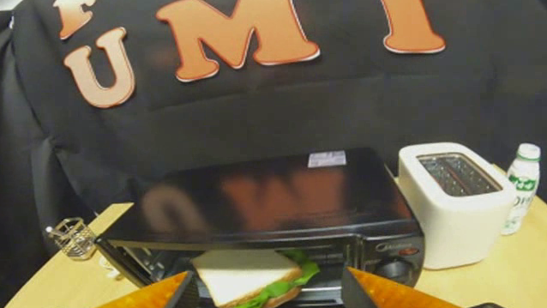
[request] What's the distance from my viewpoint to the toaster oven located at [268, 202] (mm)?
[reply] approx. 288 millimetres
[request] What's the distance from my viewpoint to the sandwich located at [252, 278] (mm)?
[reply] approx. 276 millimetres
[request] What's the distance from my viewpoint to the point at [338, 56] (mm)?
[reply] approx. 667 millimetres
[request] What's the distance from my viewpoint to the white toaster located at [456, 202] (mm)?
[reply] approx. 258 millimetres
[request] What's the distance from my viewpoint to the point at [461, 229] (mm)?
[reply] approx. 258 millimetres
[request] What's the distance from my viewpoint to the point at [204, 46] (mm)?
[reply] approx. 710 millimetres
